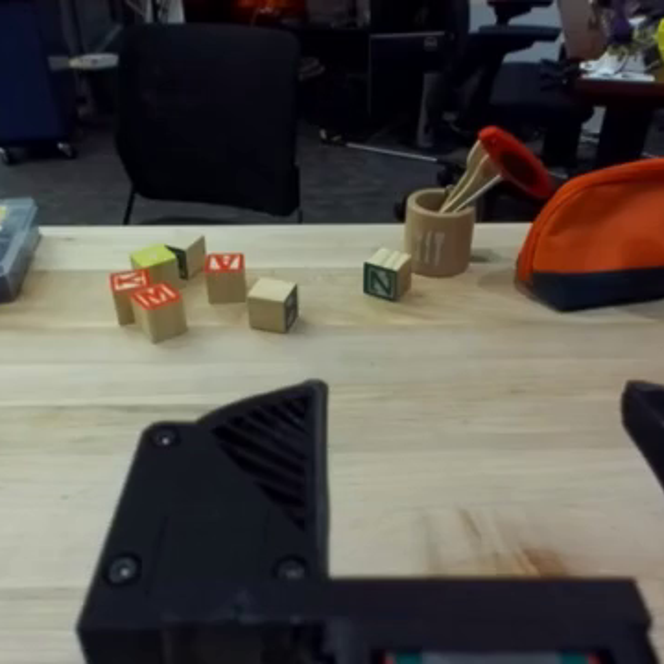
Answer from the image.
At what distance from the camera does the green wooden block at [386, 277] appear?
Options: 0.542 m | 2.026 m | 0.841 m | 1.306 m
0.542 m
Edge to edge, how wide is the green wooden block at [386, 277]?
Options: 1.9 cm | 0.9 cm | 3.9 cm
3.9 cm
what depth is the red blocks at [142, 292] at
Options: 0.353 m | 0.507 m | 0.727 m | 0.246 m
0.507 m
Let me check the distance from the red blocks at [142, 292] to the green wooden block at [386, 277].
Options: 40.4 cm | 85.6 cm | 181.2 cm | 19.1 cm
19.1 cm
